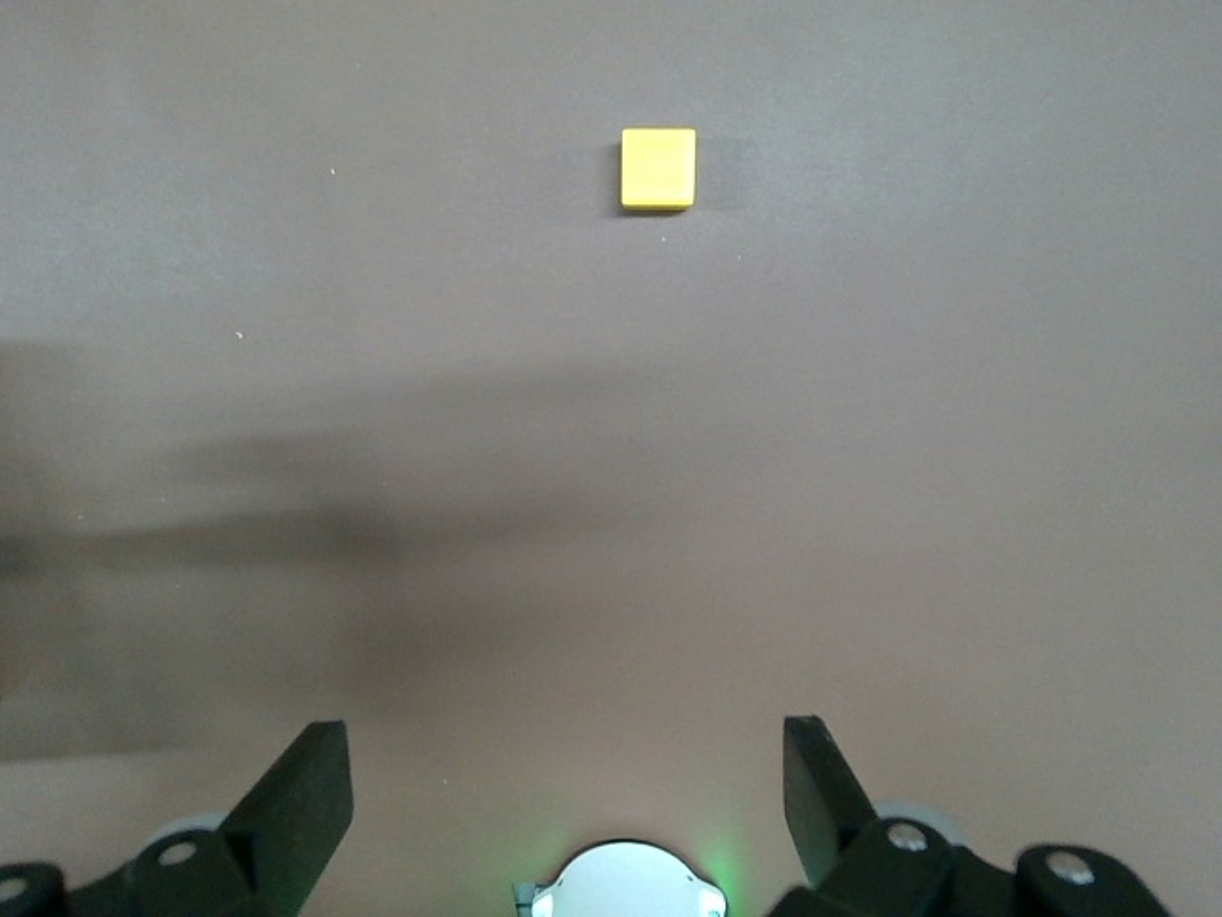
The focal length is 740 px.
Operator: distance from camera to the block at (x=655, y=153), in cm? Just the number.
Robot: 50.7
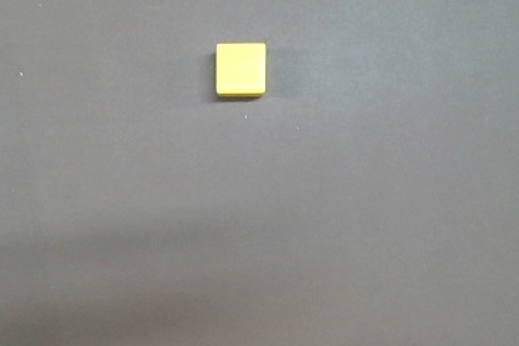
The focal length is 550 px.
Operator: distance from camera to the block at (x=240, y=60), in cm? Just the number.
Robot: 56.0
